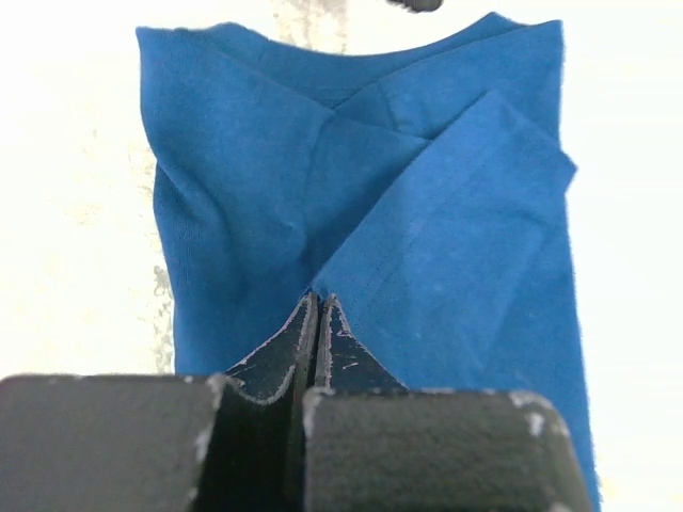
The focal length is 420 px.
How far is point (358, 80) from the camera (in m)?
0.21
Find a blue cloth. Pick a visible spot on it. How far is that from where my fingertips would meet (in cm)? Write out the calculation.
Where the fingertips would meet: pixel (323, 308), depth ≈ 14.9 cm
Blue cloth: pixel (392, 181), depth ≈ 19.8 cm
Ahead = object depth − fingertip depth = 19.8 − 14.9 = 4.9 cm
Right of the fingertips ≈ 3.1 cm
Down from the fingertips ≈ -5.4 cm
Straight-line distance = √(ahead² + right² + down²) = √(4.9² + 3.1² + (-5.4)²) = 7.9 cm
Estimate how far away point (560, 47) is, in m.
0.21
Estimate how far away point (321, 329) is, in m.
0.11
